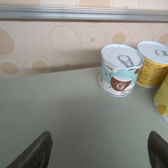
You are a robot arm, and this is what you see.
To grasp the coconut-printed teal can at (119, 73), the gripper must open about 6.0 centimeters.
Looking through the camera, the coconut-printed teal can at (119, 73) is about 17.3 centimeters away.
